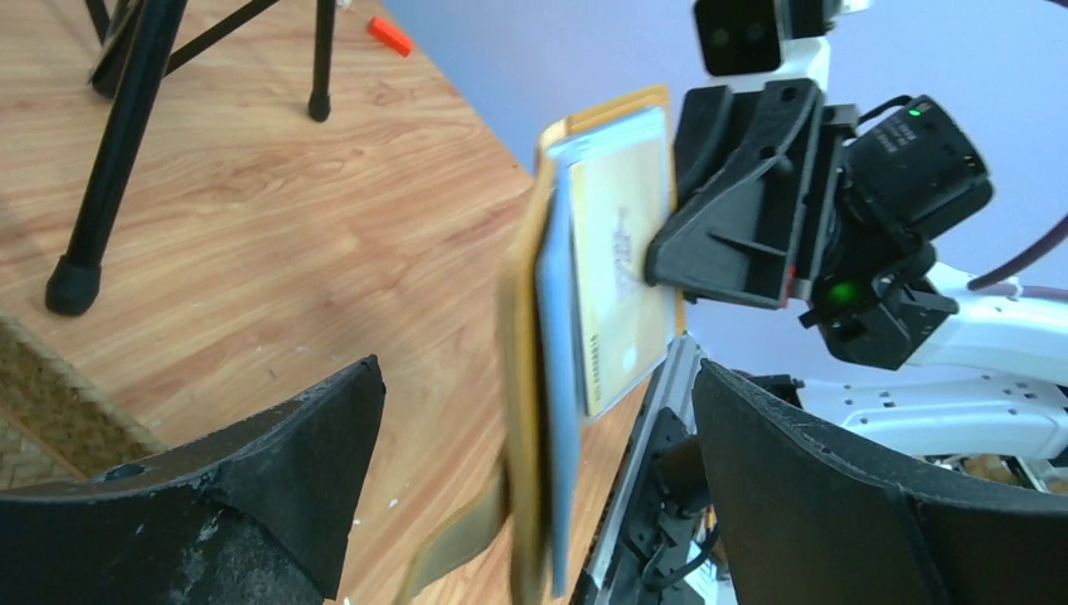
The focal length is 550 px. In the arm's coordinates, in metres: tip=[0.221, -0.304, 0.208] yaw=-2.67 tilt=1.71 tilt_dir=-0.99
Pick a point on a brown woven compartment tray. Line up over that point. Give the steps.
Brown woven compartment tray: pixel (72, 435)
Spot straight below the gripper: (266, 594)
Offset right in the picture ≈ -0.100 m
Offset up in the picture ≈ 0.025 m
Picture right, in the arm's axes = (cos(yaw), sin(yaw)) = (cos(-2.67), sin(-2.67)) = (-0.891, -0.454)
Picture up, in the arm's axes = (-sin(yaw), cos(yaw)) = (0.454, -0.891)
Move = offset right × picture right + offset up × picture up = -0.100 × (-0.891, -0.454) + 0.025 × (0.454, -0.891) = (0.100, 0.023) m
Target = tip + move = (0.221, -0.304) + (0.100, 0.023) = (0.321, -0.281) m
Distance to move = √(0.100² + 0.023²) = 0.103 m
Already lined up (within 0.02 m)? 0.103 ≥ 0.02, so no
